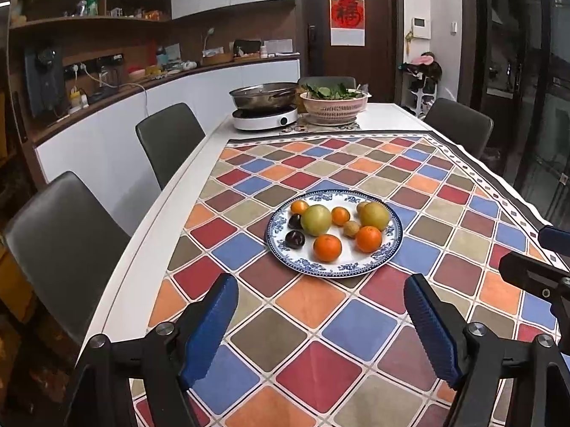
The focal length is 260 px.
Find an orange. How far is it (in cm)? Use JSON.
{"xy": [327, 246], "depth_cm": 36.0}
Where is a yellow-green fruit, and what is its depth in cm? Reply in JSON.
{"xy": [374, 213], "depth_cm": 40.2}
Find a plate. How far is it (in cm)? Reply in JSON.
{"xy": [353, 263], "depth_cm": 36.0}
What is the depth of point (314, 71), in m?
2.252
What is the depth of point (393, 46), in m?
2.113
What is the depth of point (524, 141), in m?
1.270
